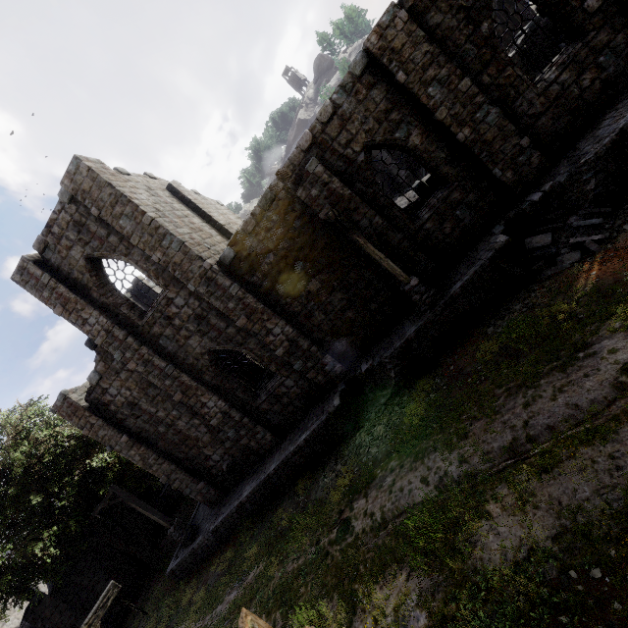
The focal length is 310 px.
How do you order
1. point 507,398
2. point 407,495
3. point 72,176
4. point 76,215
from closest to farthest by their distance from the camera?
point 507,398 < point 407,495 < point 72,176 < point 76,215

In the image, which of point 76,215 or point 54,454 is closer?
point 76,215

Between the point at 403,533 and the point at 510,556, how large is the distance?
251cm

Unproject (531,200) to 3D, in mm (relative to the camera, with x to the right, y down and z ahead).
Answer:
(6911, -3604, 9984)

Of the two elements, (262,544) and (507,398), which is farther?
(262,544)

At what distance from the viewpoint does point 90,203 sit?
1152cm

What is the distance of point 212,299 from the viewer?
12367mm

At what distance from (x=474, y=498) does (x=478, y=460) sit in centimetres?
90

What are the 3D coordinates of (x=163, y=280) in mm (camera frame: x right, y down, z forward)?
(-6037, -1357, 12586)

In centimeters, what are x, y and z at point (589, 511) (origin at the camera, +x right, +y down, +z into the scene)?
(420, 302, 480)

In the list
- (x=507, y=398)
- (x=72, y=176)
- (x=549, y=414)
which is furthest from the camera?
(x=72, y=176)

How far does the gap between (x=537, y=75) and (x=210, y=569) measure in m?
25.2

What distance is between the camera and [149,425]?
14922 mm

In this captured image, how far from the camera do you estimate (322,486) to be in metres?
11.2

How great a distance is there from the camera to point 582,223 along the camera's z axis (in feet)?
29.1

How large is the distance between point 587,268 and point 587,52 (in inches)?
272

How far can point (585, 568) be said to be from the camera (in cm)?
446

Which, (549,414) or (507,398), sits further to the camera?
(507,398)

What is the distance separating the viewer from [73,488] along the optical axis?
16.5 m

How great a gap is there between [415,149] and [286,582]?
46.4 feet

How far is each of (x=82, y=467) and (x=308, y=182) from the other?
1855 centimetres

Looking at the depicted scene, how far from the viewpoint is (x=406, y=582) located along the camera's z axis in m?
6.37

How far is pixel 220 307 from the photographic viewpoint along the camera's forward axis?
12.5 meters
